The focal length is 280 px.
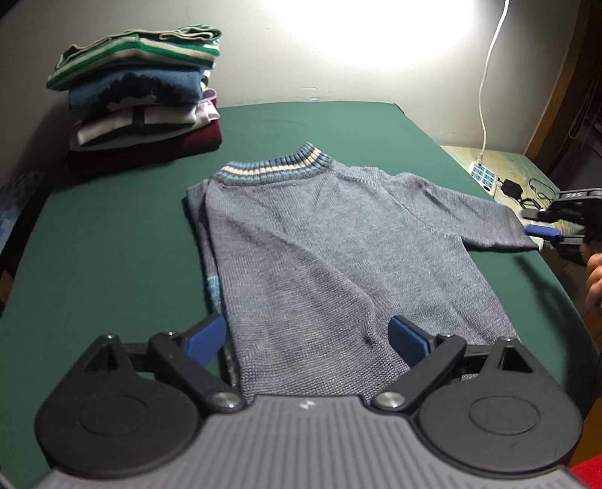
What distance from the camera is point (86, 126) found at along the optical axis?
28.2 centimetres

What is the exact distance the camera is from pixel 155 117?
323mm

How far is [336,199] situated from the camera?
35.3 cm

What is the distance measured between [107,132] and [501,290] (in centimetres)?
57.9

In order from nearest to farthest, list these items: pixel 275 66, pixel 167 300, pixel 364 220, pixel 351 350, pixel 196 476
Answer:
pixel 196 476 < pixel 351 350 < pixel 167 300 < pixel 364 220 < pixel 275 66

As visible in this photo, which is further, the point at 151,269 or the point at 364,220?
the point at 364,220

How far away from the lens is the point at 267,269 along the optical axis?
0.253 m

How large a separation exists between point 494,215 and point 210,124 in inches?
18.61

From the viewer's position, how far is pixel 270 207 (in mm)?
331

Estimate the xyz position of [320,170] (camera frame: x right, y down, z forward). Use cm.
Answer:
(1.4, -11.3, 38.1)

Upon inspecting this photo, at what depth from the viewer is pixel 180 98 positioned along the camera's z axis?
314 mm

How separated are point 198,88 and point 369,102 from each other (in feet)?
1.584

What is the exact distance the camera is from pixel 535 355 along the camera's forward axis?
23.3 centimetres

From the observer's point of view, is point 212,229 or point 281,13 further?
point 281,13

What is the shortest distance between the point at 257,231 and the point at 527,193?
3.077 feet

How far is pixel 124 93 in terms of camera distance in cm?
27.2

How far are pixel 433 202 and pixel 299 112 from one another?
1.156 feet

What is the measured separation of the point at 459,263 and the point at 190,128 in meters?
0.417

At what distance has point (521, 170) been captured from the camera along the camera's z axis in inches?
33.18

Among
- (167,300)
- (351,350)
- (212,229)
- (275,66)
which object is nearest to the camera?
(351,350)

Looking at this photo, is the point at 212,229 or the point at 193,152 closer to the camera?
the point at 212,229

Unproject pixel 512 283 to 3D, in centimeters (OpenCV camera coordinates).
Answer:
(26.9, 4.3, 30.0)

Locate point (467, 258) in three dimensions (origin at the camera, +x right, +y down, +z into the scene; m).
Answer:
(0.190, 0.009, 0.300)
